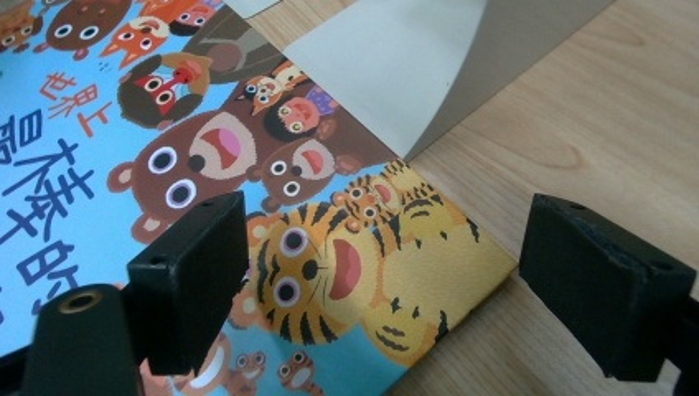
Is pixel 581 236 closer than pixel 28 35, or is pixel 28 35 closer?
pixel 581 236

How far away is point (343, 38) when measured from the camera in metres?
0.16

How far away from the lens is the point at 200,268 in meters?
0.07

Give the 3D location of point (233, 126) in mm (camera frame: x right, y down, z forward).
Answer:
(-44, -27, 135)

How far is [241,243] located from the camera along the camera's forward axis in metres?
0.09

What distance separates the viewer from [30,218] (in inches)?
5.06

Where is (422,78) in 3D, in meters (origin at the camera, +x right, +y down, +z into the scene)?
(0.030, -0.049, 0.147)

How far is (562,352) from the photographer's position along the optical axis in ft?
0.32

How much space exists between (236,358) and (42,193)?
10.1cm

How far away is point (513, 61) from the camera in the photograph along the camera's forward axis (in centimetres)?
12.7

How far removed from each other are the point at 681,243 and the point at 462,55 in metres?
0.10

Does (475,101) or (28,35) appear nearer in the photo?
(475,101)

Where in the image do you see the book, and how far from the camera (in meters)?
(355, 273), 0.104 meters

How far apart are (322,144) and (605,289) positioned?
0.09 metres

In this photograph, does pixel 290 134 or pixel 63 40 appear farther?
pixel 63 40

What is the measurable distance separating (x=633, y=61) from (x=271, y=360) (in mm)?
169

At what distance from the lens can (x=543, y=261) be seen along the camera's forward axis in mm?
83

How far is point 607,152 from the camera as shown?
0.12 meters
